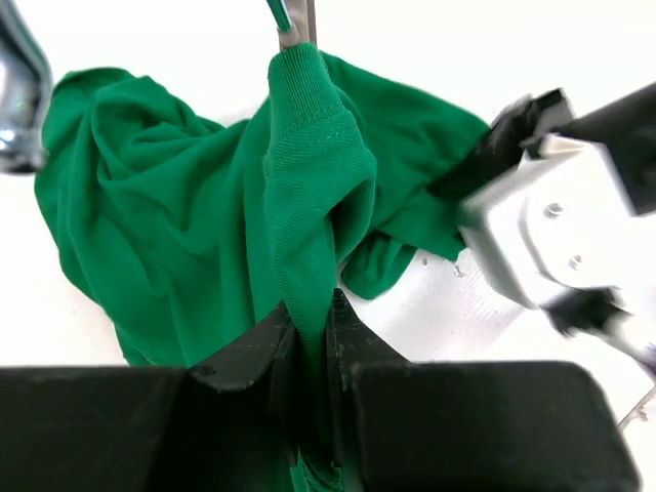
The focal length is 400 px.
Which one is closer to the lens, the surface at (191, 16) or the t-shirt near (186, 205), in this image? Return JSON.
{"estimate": "t-shirt near (186, 205)"}

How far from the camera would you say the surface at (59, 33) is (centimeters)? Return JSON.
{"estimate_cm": 33.1}

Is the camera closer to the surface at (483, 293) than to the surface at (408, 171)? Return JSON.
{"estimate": false}

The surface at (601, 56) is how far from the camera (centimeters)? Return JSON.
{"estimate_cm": 30.8}

